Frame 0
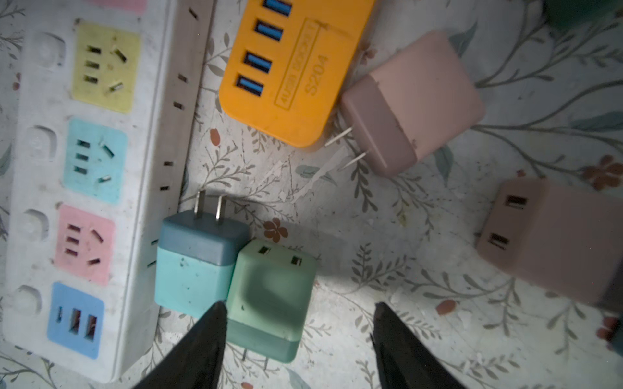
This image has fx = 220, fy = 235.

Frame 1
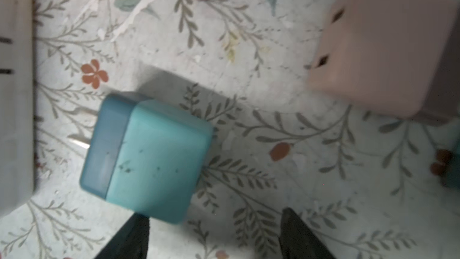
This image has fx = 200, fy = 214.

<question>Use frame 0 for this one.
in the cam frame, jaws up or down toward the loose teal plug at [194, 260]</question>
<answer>Looks like up.</answer>
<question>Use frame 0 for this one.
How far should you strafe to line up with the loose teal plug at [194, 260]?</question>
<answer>Approximately 5 centimetres left.</answer>
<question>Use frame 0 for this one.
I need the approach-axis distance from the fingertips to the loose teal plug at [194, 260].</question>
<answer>2 centimetres more.</answer>
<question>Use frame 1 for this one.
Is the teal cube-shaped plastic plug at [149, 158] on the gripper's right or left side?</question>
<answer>Hmm, left.</answer>
